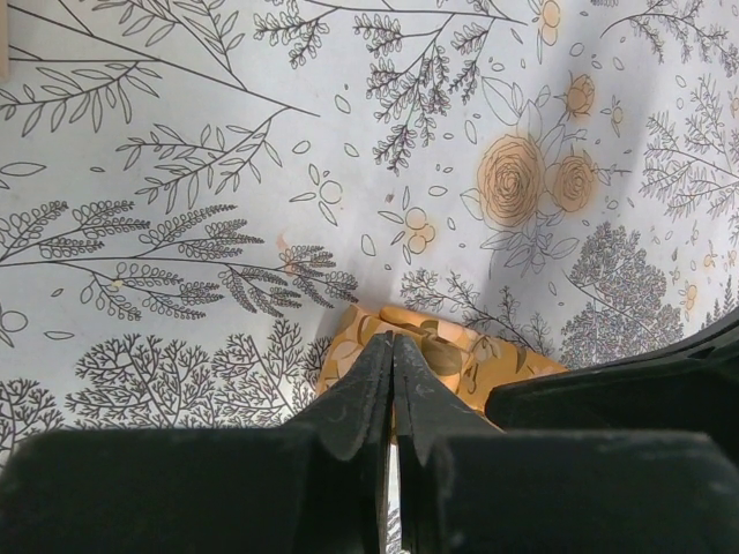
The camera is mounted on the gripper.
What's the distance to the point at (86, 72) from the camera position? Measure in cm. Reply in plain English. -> It's 13.3 centimetres away.
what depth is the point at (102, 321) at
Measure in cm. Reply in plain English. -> Maybe 14.5 centimetres.
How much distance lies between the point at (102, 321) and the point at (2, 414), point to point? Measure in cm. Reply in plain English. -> roughly 3.4 centimetres
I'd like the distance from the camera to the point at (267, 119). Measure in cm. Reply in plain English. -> Looks like 15.7 centimetres.
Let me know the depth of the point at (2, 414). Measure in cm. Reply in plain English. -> 13.8 centimetres from the camera.
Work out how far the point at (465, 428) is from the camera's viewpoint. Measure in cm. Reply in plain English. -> Approximately 7.8 centimetres.
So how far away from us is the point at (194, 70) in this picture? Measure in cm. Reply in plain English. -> About 14.5 centimetres.
